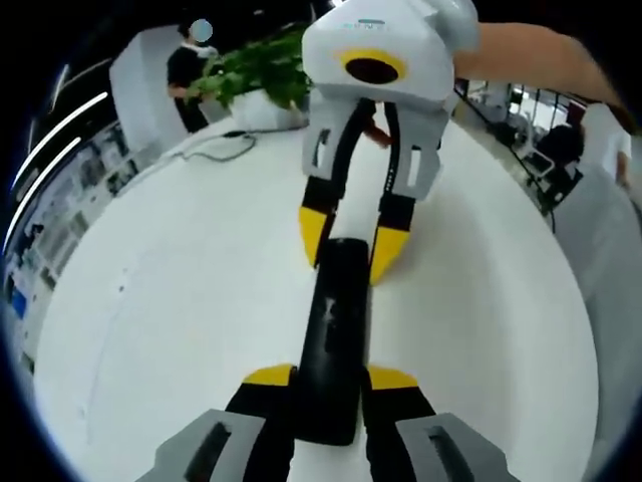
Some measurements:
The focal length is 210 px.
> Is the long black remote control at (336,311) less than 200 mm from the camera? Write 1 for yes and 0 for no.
1
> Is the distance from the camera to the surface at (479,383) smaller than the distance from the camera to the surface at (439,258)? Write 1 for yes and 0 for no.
1
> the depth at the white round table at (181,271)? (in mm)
196 mm.
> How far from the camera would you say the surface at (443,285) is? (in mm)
169 mm.
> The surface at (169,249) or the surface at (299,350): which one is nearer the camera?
The surface at (299,350).
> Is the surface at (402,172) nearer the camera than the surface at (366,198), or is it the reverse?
The surface at (402,172).
